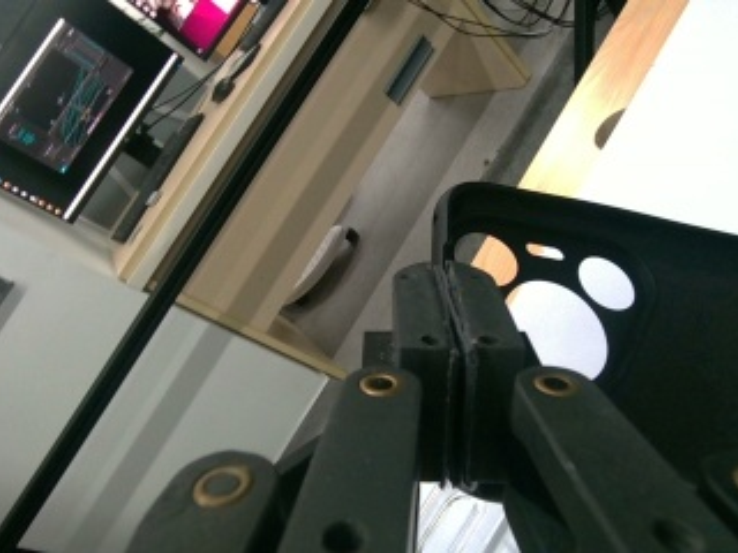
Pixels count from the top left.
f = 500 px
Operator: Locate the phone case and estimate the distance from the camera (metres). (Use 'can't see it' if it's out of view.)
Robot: (x=732, y=335), 0.13 metres
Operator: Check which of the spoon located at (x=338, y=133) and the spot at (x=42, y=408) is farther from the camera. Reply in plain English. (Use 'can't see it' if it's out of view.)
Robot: can't see it
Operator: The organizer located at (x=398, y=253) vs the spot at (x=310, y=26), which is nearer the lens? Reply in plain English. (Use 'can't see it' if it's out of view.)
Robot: can't see it
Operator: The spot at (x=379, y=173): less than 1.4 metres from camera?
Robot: No
